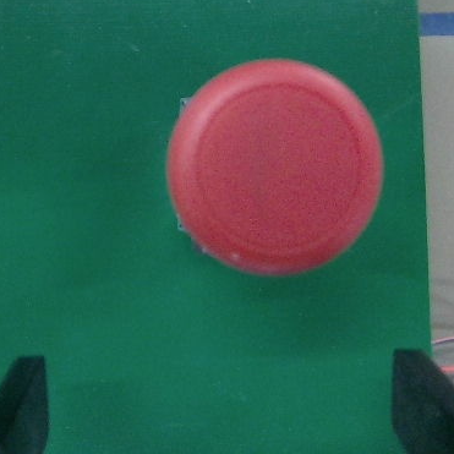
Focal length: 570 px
Q: in the end effector's frame, how should the end effector translate to align with the red cap at x=274, y=164? Roughly is fine.
Answer:
1 cm right, 6 cm up.
What distance separates the red cap at x=274, y=164 from the camera? Roughly is fine.
Answer:
14 cm.
